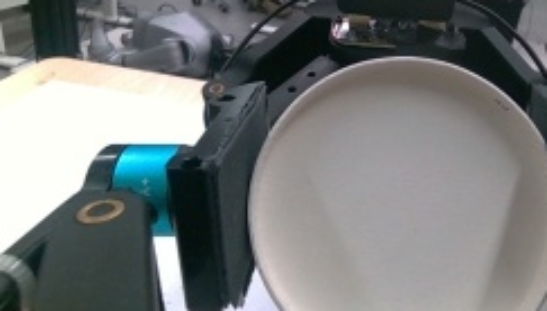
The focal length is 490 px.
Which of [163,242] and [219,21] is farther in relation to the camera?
[219,21]

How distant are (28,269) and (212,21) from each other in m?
2.960

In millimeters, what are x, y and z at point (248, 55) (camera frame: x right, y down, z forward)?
(-8, -36, 173)

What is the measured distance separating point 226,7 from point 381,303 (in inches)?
127.41

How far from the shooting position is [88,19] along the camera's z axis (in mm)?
2505

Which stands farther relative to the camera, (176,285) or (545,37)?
(545,37)

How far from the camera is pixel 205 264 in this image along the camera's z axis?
8.3 cm

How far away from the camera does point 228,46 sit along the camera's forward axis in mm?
2113

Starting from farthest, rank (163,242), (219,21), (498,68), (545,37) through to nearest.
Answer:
1. (545,37)
2. (219,21)
3. (163,242)
4. (498,68)

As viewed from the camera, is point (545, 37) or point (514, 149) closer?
point (514, 149)

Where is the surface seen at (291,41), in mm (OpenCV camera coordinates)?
(7, -41, 174)

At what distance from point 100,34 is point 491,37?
2391 millimetres

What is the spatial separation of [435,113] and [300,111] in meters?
0.025

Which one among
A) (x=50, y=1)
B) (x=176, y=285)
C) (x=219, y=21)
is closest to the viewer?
(x=176, y=285)

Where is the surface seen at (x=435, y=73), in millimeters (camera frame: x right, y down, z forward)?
(29, -15, 84)

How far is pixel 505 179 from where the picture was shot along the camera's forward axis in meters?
0.082

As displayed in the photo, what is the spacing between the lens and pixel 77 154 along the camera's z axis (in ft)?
1.616

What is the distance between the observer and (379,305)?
0.085m

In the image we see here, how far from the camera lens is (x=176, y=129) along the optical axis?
0.545 metres

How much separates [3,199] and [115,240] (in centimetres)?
40.8

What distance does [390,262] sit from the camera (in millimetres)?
86

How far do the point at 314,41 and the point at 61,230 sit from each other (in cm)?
12.7

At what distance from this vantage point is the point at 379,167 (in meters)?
0.087
